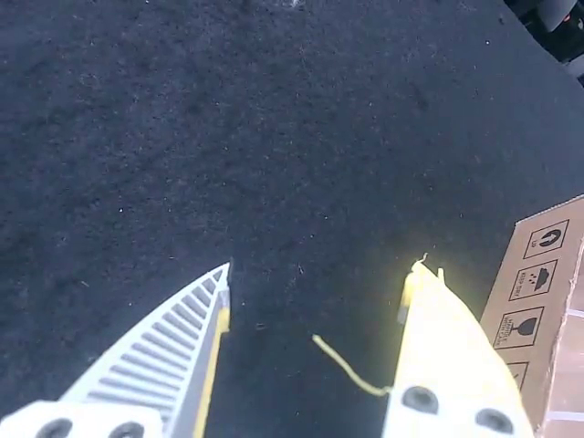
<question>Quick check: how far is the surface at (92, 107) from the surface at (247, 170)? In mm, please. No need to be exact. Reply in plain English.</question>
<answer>approx 77 millimetres</answer>
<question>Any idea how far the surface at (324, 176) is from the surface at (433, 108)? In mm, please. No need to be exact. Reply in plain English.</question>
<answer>I get 112 millimetres.</answer>
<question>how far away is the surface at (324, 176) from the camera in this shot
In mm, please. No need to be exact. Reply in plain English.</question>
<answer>I'd estimate 229 millimetres.</answer>
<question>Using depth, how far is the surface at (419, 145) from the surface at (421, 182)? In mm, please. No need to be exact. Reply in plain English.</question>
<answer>About 26 millimetres.</answer>
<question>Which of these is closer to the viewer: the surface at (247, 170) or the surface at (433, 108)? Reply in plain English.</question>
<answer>The surface at (247, 170) is the nearer one.</answer>
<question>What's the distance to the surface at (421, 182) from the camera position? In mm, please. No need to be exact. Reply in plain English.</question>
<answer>Around 257 millimetres.</answer>
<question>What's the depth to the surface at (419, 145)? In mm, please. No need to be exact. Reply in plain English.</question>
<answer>That's 267 millimetres.</answer>
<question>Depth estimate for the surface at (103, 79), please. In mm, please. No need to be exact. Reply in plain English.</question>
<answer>It's 197 millimetres away.</answer>
